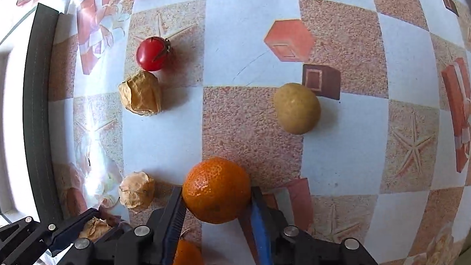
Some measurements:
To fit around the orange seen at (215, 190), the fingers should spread 4 centimeters.
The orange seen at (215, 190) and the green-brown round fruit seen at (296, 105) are 6 centimeters apart.
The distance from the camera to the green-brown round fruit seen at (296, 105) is 11 centimeters.
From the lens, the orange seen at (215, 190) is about 10 centimeters away.
